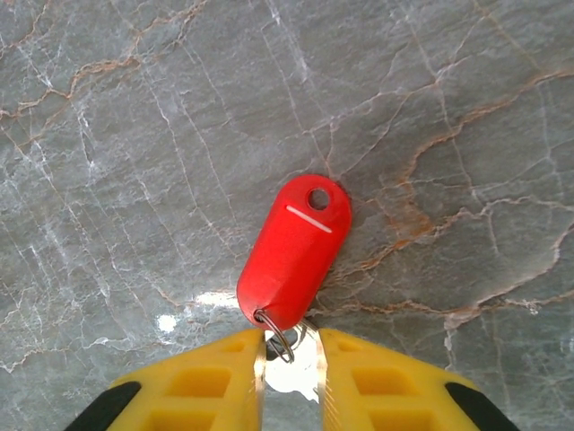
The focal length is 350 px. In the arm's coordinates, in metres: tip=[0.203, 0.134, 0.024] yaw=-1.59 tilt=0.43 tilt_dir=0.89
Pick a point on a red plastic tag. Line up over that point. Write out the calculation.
Red plastic tag: at (294, 250)
Where the gripper would land: (302, 328)
Gap right in the picture ~ -0.001 m
Gap up in the picture ~ 0.024 m
Picture right, in the arm's axes = (cos(yaw), sin(yaw)) = (cos(-1.59), sin(-1.59)) = (-0.019, -1.000)
Picture up, in the arm's axes = (-sin(yaw), cos(yaw)) = (1.000, -0.019)
Move = gap right * picture right + gap up * picture up = -0.001 * (-0.019, -1.000) + 0.024 * (1.000, -0.019) = (0.024, 0.001) m
New position = tip + move = (0.203, 0.134) + (0.024, 0.001) = (0.227, 0.135) m
Distance to move = sqrt(0.024**2 + 0.001**2) = 0.024 m
Lined up already (within 0.02 m)? 0.024 >= 0.02, so no
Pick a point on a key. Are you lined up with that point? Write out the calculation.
Key: at (295, 373)
Where the gripper would land: (302, 328)
Gap right in the picture ~ -0.003 m
Gap up in the picture ~ -0.018 m
Picture right, in the arm's axes = (cos(yaw), sin(yaw)) = (cos(-1.59), sin(-1.59)) = (-0.019, -1.000)
Picture up, in the arm's axes = (-sin(yaw), cos(yaw)) = (1.000, -0.019)
Move = gap right * picture right + gap up * picture up = -0.003 * (-0.019, -1.000) + (-0.018) * (1.000, -0.019) = (-0.018, 0.003) m
New position = tip + move = (0.203, 0.134) + (-0.018, 0.003) = (0.185, 0.137) m
Distance to move = sqrt((-0.018)**2 + 0.003**2) = 0.018 m
Lined up (within 0.02 m)? 0.018 < 0.02, so yes
